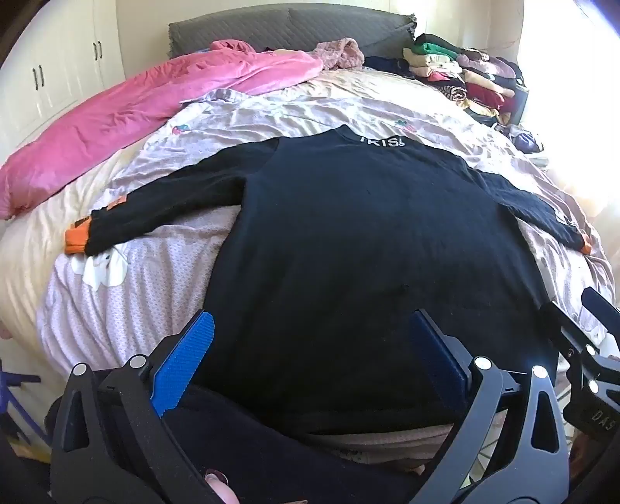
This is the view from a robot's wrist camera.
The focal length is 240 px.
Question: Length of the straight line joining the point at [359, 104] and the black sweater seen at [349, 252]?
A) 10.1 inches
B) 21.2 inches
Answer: B

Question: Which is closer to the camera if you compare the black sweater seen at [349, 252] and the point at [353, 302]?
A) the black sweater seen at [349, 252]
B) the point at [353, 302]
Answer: B

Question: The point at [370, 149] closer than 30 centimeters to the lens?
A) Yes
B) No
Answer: B

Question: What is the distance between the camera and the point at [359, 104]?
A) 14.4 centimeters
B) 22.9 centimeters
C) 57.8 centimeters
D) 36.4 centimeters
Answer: C

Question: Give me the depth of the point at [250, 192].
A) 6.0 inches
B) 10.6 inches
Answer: B

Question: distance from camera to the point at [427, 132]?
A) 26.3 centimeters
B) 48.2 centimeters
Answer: B

